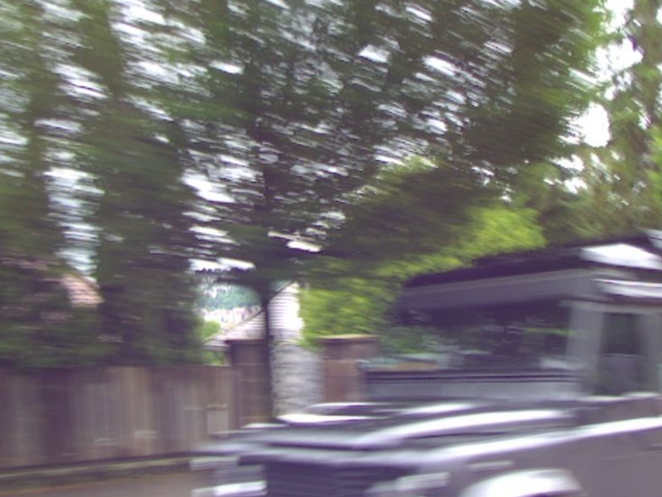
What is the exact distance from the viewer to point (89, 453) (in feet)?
31.1

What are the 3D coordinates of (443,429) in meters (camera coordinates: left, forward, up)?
(-0.52, 4.22, -0.81)

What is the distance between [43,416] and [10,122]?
4436 mm

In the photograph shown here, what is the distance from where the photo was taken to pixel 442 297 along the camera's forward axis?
5.56m

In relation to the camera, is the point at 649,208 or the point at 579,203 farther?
the point at 649,208

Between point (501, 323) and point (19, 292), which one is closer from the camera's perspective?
point (501, 323)

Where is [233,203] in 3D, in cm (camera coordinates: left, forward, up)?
(69, 638, 30)

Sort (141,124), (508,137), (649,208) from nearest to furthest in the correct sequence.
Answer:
(141,124) → (508,137) → (649,208)

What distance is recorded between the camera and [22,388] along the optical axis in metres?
9.00

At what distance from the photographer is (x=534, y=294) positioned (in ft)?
16.9

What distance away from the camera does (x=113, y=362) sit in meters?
10.1

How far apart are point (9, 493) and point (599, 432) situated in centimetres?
613

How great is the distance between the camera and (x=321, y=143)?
6002 millimetres

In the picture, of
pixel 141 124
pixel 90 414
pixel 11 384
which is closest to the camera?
pixel 141 124

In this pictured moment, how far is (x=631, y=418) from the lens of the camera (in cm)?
488

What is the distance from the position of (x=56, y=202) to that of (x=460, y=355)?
2946 mm

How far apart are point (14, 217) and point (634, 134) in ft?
56.6

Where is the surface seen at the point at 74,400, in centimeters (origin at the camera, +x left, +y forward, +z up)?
(275, 939, -156)

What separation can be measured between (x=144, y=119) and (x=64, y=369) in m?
5.24

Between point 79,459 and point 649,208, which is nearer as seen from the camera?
point 79,459

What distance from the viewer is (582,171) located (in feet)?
63.3

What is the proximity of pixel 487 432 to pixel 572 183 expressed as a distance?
1796cm

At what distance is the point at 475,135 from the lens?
6.06 m
